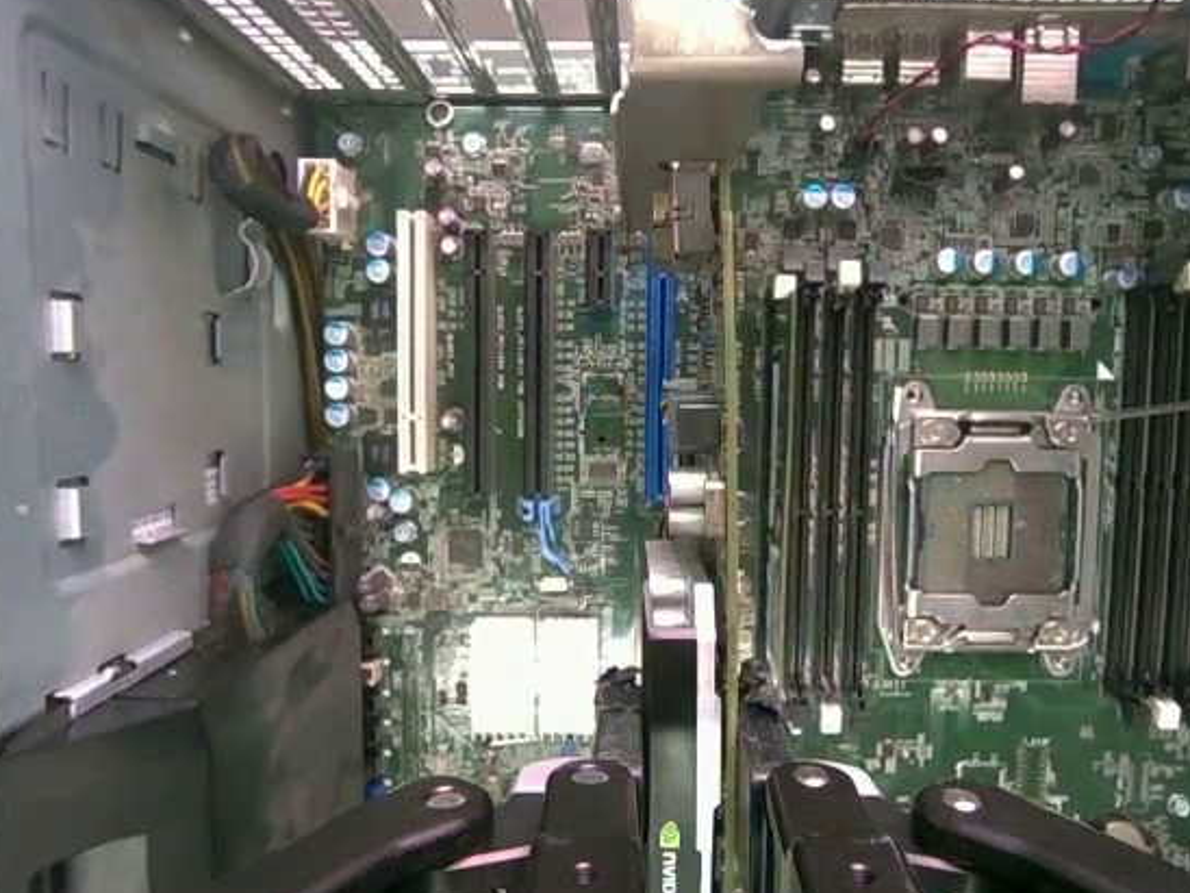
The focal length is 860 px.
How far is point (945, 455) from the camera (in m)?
0.291
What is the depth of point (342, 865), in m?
0.084
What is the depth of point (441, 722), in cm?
30.2
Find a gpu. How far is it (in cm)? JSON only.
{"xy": [680, 872], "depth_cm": 13.2}
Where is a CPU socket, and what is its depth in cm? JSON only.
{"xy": [989, 524], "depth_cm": 29.5}
